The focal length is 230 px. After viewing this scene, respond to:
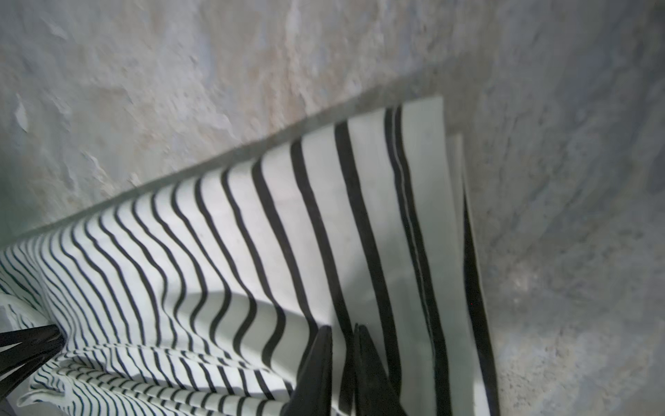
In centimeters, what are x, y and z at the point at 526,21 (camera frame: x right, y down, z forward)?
(5.2, -4.8, 6.5)

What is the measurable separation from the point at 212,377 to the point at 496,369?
167 millimetres

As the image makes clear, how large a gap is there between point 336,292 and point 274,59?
9.6cm

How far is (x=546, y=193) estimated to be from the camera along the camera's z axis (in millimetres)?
74

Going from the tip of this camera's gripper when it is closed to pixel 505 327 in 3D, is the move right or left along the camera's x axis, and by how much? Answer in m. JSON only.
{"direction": "right", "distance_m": 0.064}

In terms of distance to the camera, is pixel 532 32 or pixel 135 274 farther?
pixel 135 274

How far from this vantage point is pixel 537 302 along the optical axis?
0.271 feet

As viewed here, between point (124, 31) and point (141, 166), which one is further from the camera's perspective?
point (141, 166)

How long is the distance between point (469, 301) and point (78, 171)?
0.246 meters

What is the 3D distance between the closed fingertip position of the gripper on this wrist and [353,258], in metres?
0.030

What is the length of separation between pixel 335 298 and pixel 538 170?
89 millimetres

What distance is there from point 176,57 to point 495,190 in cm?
14.4

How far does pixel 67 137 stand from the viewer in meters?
0.155

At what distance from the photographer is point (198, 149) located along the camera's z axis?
0.386 ft

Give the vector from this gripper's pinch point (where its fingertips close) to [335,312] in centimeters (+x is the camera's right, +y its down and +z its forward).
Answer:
(-0.1, -0.3, 1.5)

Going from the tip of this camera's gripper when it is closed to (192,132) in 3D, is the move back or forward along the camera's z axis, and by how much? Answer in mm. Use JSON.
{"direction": "forward", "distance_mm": 22}

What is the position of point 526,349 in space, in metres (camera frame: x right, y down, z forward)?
(0.070, 0.051, 0.088)

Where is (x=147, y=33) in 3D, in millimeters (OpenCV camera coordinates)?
(-91, -76, 110)

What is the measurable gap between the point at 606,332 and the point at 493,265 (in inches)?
1.57

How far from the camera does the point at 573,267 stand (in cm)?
7.6

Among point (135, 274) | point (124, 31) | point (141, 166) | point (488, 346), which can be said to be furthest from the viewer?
point (135, 274)

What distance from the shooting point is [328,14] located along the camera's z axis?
8.2 cm

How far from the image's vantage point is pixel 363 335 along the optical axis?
84 millimetres

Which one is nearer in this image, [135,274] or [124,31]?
[124,31]

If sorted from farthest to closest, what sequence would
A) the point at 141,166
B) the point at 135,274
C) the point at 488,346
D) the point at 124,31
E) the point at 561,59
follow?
the point at 135,274
the point at 141,166
the point at 124,31
the point at 488,346
the point at 561,59

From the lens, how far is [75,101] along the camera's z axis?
0.142 meters

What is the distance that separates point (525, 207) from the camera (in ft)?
0.251
